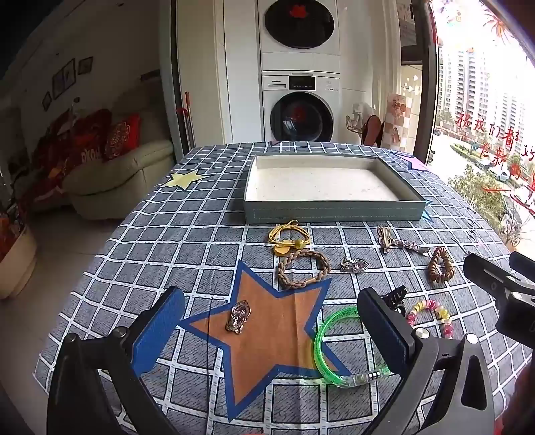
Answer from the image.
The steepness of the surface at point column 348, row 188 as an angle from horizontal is 1°.
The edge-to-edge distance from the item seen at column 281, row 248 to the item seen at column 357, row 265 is 47 millimeters.
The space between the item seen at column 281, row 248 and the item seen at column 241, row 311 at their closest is 72 millimeters.
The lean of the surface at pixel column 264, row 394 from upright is 90°.
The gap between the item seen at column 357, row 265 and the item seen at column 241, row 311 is 108 millimeters.
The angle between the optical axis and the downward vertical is 55°.
